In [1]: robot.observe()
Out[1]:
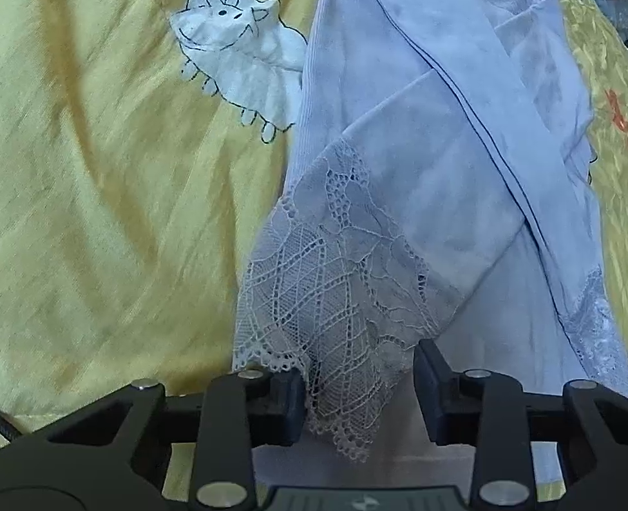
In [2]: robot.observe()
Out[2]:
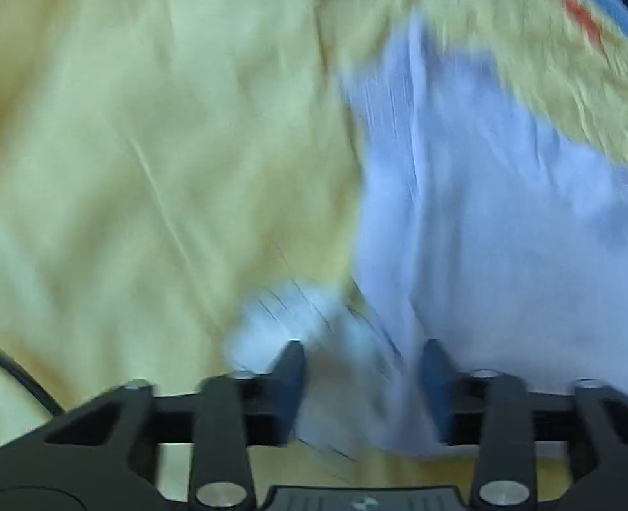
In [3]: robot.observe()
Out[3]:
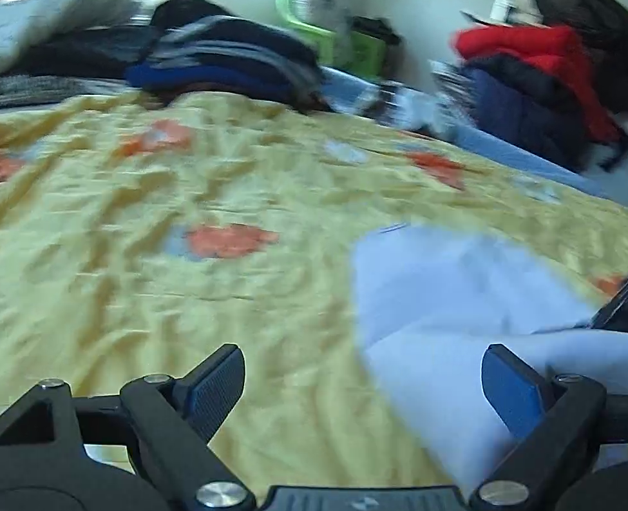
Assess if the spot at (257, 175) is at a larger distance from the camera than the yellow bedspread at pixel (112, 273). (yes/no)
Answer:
yes
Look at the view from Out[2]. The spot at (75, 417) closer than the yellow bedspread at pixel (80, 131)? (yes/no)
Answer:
yes
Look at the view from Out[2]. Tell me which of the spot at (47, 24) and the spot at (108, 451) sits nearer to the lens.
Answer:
spot at (108, 451)
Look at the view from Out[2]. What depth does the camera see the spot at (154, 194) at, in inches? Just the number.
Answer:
7.0
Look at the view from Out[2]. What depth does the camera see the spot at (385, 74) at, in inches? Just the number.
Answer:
10.2
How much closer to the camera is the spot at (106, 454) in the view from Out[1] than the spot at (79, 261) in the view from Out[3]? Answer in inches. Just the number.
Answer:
9.2
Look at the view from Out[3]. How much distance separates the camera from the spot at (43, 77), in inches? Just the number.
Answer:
27.9
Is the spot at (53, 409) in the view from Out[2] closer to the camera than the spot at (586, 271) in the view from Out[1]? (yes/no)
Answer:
yes
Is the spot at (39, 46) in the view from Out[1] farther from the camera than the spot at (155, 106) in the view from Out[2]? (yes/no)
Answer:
no
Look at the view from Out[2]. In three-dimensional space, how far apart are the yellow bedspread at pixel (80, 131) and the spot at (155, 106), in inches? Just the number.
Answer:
1.4
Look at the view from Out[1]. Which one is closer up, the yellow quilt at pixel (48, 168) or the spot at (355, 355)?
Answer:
yellow quilt at pixel (48, 168)
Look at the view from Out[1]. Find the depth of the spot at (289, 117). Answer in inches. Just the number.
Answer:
7.0
